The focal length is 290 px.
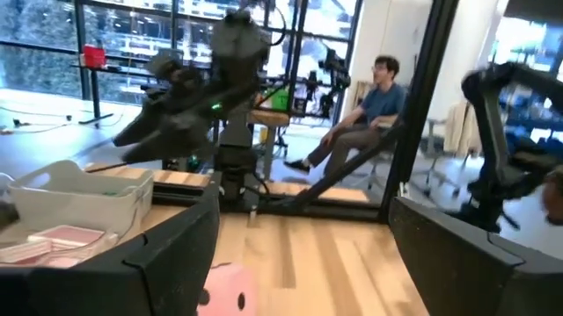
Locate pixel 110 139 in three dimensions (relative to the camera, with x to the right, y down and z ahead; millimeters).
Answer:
(-2124, -265, 3474)

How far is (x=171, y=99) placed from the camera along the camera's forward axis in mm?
390

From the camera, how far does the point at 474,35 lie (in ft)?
11.135

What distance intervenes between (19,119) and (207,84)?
180.48 inches

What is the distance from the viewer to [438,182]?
344.9 cm

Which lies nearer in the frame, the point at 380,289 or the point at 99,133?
the point at 380,289

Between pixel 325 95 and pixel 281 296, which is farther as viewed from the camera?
pixel 325 95

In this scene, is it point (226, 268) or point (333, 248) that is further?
point (333, 248)

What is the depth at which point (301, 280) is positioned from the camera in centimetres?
45.2

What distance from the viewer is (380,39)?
3774mm

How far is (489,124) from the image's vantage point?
62.2 cm

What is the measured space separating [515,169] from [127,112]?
16.064ft

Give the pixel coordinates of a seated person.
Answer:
(369, 96)

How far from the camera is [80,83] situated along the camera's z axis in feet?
13.908

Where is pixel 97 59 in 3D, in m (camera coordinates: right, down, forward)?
(-2.530, -1.382, 3.834)

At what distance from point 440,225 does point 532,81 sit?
0.695 meters

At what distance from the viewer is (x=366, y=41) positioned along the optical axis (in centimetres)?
378.9

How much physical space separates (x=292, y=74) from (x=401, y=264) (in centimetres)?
175.5
